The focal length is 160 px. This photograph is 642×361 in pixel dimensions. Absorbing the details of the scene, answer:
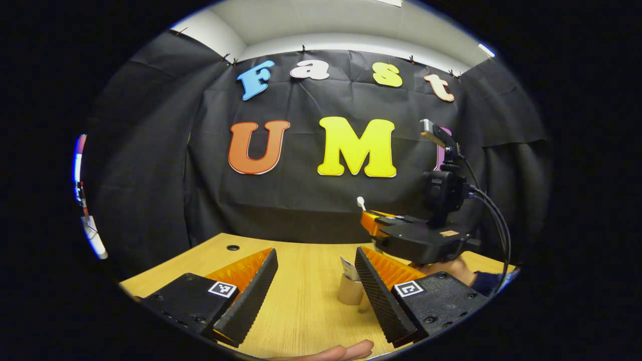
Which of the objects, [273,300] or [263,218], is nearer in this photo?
[273,300]

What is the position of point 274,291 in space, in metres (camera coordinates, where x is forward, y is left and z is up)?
(0.279, 0.104, -0.278)

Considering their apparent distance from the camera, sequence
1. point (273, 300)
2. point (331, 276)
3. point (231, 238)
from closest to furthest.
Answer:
1. point (273, 300)
2. point (331, 276)
3. point (231, 238)

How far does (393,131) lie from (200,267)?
92.0cm

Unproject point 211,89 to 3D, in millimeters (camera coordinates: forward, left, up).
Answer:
(601, 612, 609)

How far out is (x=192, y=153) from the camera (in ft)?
1.845

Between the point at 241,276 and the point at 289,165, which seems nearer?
the point at 241,276

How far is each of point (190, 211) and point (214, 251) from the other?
0.296 meters

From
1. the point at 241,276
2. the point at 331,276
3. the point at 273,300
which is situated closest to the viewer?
the point at 241,276

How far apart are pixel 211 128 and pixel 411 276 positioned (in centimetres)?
85.6

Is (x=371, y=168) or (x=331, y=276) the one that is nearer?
(x=331, y=276)

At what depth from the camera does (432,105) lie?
65.5 cm

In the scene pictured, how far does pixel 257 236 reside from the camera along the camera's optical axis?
1.971ft

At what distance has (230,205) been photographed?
592 millimetres

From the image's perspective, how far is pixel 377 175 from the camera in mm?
632

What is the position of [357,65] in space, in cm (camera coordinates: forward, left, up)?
(69.0, -22.8, 80.6)

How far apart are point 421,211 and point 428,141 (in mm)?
385

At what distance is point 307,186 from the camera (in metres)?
0.631

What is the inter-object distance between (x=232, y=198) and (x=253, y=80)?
0.729 meters

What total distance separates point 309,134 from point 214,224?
24.45 inches

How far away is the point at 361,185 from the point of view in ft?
2.069

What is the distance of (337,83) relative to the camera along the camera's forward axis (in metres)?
0.674

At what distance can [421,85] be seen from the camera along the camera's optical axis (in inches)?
26.37
